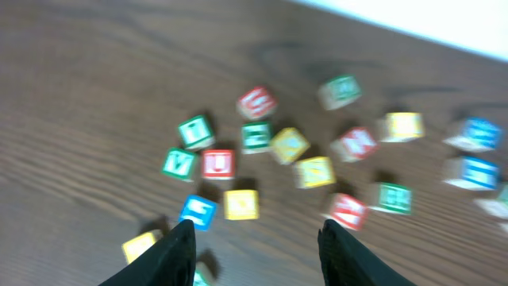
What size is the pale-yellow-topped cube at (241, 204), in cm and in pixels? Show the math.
True size ~ 3.5 cm
Endpoints: (225, 204), (258, 204)
Size in pixels = 258 - 225 = 33 px
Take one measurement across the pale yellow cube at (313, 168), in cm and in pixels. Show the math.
True size ~ 3.1 cm
Endpoints: (311, 158), (317, 186)
Size in pixels = sqrt((317 - 311)**2 + (186 - 158)**2) = 29 px
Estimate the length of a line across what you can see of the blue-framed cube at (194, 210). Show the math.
True size ~ 3.3 cm
Endpoints: (184, 207), (212, 218)
Size in pixels = sqrt((212 - 184)**2 + (218 - 207)**2) = 30 px
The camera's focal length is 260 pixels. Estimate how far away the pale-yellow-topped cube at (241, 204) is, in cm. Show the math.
Depth = focal length * true size / size in pixels = 260 * 3.5 / 33 = 27.6 cm
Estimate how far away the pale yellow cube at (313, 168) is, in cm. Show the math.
Depth = focal length * true size / size in pixels = 260 * 3.1 / 29 = 27.8 cm
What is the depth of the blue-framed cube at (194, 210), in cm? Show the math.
Depth = focal length * true size / size in pixels = 260 * 3.3 / 30 = 28.6 cm
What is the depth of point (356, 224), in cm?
27.6
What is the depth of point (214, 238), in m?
0.29
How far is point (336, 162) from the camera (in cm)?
32.0
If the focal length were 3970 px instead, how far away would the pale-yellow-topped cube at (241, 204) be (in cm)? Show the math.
Depth = focal length * true size / size in pixels = 3970 * 3.5 / 33 = 421.1 cm
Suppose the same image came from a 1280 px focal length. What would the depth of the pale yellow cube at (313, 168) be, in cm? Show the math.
Depth = focal length * true size / size in pixels = 1280 * 3.1 / 29 = 136.8 cm
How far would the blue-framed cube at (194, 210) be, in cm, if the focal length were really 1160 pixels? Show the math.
Depth = focal length * true size / size in pixels = 1160 * 3.3 / 30 = 127.6 cm
